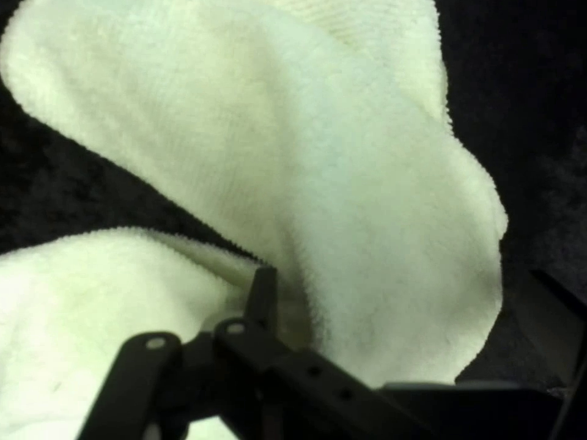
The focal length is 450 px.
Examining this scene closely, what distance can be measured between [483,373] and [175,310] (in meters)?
0.141

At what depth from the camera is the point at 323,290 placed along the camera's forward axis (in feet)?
0.463

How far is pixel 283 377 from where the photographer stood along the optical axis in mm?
89

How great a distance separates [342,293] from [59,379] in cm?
10.2

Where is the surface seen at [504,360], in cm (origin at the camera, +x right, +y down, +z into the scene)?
(9.6, 6.4, 19.9)

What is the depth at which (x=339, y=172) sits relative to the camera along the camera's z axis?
139mm

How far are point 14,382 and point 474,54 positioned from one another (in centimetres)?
20.1

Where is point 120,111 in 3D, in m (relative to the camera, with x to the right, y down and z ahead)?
(-0.054, -0.034, 0.143)

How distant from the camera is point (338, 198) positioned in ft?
0.458

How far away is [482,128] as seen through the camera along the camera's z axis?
0.171 m

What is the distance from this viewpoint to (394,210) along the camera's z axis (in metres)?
0.144

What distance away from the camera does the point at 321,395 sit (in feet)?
0.273

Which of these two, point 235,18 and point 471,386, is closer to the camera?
point 471,386

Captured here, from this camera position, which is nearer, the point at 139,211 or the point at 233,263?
the point at 233,263

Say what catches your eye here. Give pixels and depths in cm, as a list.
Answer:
- pale yellow-green cloth (374, 201): 14.2 cm

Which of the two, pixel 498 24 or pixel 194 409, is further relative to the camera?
pixel 498 24

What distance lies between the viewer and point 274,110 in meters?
0.137

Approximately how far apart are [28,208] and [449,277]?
0.525 feet
